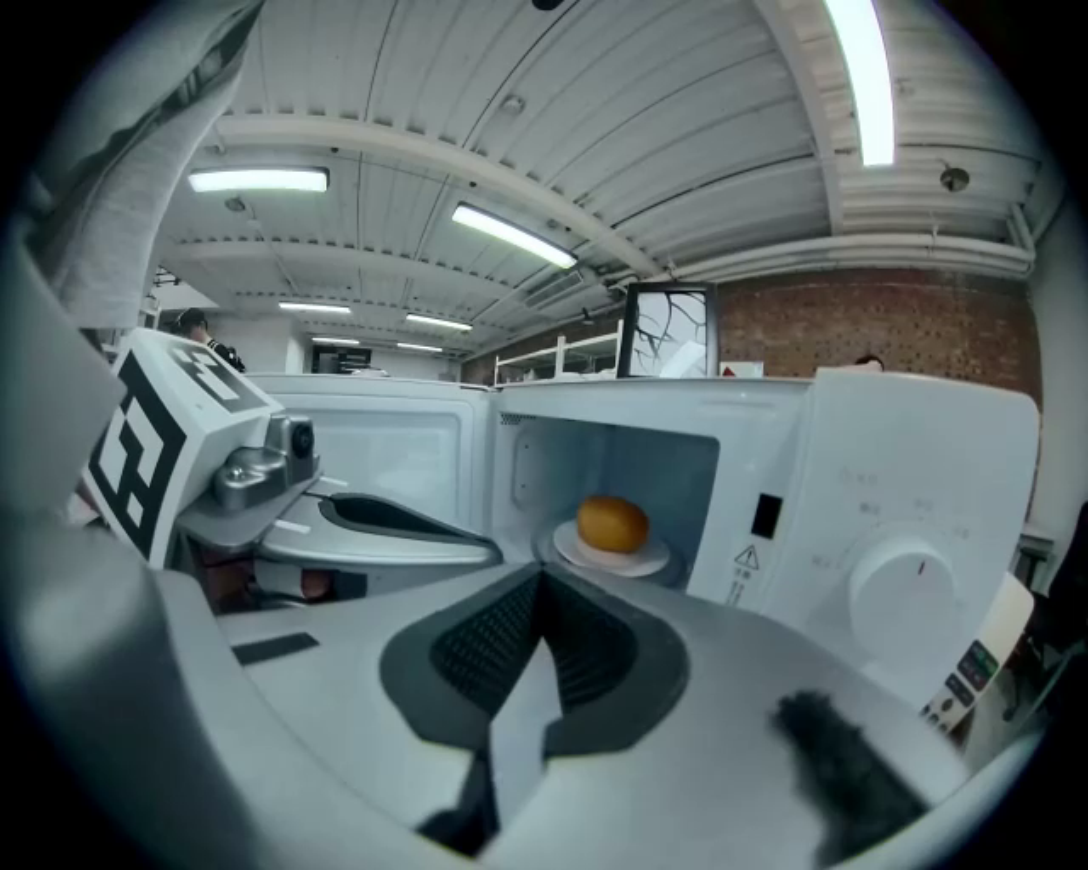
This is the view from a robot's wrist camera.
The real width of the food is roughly 87 millimetres.
